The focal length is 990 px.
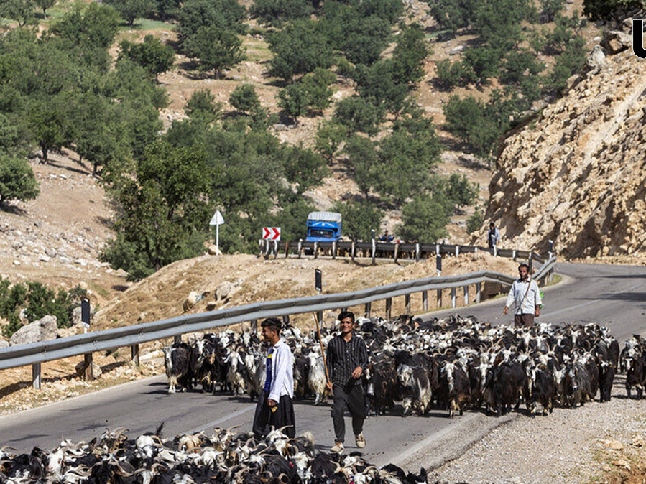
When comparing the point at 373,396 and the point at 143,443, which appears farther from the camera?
the point at 373,396

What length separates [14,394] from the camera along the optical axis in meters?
18.3

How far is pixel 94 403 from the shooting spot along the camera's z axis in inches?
696

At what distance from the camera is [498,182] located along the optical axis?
228ft

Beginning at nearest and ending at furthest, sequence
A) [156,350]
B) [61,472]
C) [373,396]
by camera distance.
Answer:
[61,472]
[373,396]
[156,350]

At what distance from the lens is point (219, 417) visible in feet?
52.1

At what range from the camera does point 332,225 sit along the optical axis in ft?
185

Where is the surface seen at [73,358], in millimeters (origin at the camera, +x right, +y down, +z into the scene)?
(-6173, 2891, 24462)

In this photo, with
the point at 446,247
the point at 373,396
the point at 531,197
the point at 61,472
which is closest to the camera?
the point at 61,472

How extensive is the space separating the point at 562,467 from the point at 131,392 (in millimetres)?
8666

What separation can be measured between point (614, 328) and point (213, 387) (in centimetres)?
1263

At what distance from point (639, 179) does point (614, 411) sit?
126 ft

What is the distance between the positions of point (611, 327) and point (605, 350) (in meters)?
8.37

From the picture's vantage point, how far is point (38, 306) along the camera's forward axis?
51.5 m

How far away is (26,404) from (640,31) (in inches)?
2223

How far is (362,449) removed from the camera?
13688mm

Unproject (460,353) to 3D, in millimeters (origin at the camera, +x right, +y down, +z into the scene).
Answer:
(2269, 1848, 16346)

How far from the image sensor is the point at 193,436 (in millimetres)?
11209

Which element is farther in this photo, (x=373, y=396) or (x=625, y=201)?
(x=625, y=201)

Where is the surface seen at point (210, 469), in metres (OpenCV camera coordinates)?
(-1.17, 2.35, 10.23)

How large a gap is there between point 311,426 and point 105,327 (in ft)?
93.5

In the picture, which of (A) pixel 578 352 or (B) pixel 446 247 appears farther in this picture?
(B) pixel 446 247

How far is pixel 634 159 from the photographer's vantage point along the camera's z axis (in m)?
54.9
